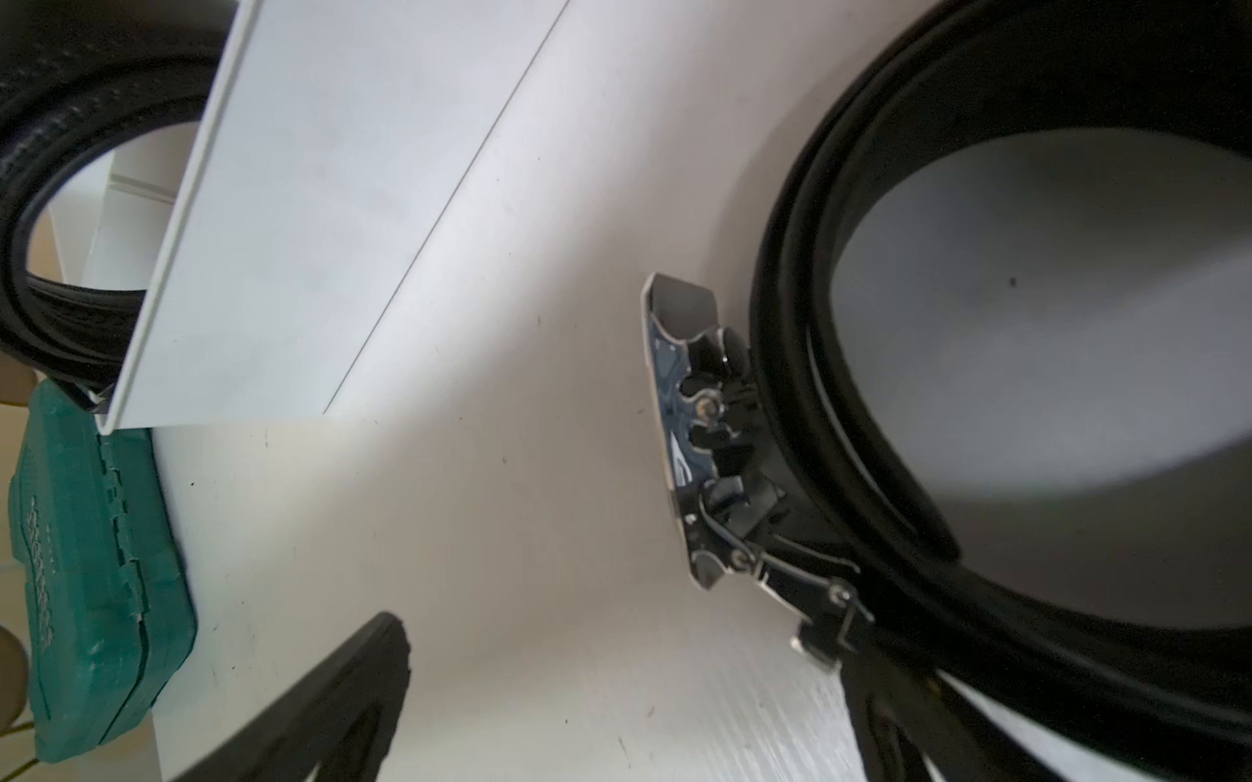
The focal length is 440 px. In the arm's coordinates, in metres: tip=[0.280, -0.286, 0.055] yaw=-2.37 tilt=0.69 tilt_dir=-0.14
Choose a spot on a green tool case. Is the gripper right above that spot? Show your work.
Green tool case: pixel (111, 614)
Where the gripper would land: (687, 571)
Error right in the picture ≈ -0.383 m
Error up in the picture ≈ -0.074 m
Picture right, in the arm's axes = (cos(yaw), sin(yaw)) = (cos(-2.37), sin(-2.37)) = (-0.717, -0.697)
Picture up, in the arm's axes = (-sin(yaw), cos(yaw)) = (0.697, -0.717)
Move = error right · picture right + error up · picture up = -0.383 · (-0.717, -0.697) + (-0.074) · (0.697, -0.717) = (0.223, 0.320) m
New position = tip + move = (0.280, -0.286) + (0.223, 0.320) = (0.503, 0.034) m
Length of the move = √(0.223² + 0.320²) = 0.390 m
Lined up (within 0.02 m)? 0.390 ≥ 0.02, so no
